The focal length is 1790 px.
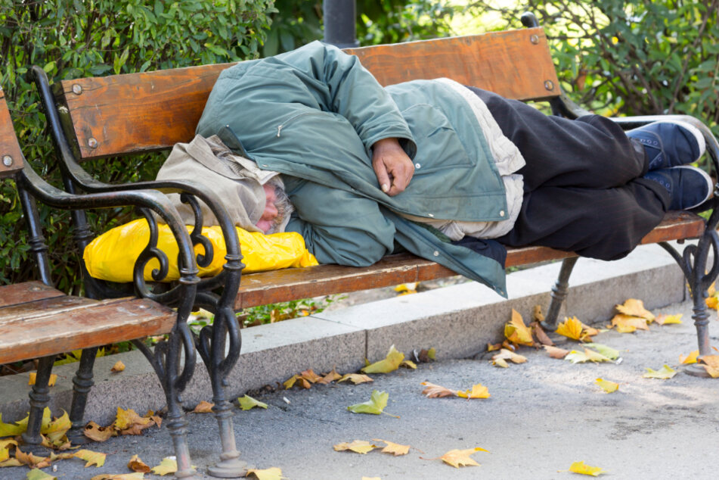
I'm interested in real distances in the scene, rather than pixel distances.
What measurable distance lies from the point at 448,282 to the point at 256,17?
11.6 ft

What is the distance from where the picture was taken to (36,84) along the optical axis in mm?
5637

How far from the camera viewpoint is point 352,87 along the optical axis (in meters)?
5.88

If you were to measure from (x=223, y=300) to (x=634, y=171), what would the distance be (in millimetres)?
2098

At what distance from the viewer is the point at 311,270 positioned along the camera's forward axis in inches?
213

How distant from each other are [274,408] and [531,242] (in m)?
1.08

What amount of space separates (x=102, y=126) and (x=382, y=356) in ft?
6.23

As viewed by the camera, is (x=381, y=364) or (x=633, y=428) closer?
(x=633, y=428)

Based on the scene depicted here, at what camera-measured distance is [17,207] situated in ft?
19.9

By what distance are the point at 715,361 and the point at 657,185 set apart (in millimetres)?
809

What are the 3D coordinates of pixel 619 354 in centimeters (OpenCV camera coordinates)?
(110, 48, 755)

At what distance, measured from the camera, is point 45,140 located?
6.06 m

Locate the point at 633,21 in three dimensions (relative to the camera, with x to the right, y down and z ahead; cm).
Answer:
(151, -120, 983)

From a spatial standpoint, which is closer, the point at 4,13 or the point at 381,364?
the point at 4,13

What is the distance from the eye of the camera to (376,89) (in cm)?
590

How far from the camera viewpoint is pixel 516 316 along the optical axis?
25.8ft

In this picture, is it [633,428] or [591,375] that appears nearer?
[633,428]

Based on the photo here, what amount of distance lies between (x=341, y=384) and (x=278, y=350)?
1.15ft

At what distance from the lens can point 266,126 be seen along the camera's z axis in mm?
5559

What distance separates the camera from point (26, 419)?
5.57 meters

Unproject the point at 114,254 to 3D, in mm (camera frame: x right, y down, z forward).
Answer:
(-699, 40, 5102)
